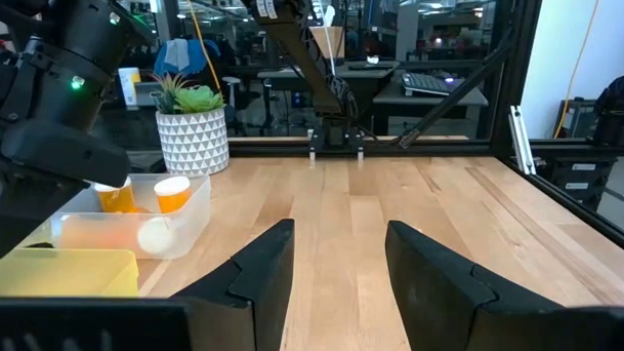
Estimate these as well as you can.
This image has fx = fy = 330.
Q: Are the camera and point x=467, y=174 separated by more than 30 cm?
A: yes
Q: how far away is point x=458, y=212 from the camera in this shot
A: 50 cm
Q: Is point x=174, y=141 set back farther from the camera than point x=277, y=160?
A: no
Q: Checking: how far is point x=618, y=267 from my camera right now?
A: 37 cm
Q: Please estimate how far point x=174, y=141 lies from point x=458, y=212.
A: 52 cm
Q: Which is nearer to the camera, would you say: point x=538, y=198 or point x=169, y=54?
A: point x=538, y=198
